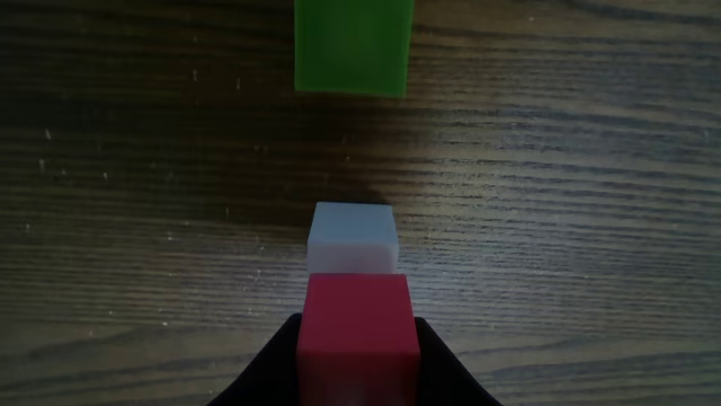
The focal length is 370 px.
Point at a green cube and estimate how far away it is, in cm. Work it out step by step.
Location: (352, 32)
Opposite edges: (295, 47), (408, 47)
Apparent size = 408 - 295 = 113 px
Real size ≈ 2.5 cm
Depth = focal length * real size / apparent size = 370 * 2.5 / 113 = 8.2 cm
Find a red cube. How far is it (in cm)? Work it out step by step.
Location: (358, 351)
Opposite edges: (299, 340), (417, 340)
Apparent size = 417 - 299 = 118 px
Real size ≈ 2.5 cm
Depth = focal length * real size / apparent size = 370 * 2.5 / 118 = 7.8 cm
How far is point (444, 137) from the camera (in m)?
0.12
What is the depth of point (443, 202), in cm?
12.6
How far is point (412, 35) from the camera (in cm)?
10.4
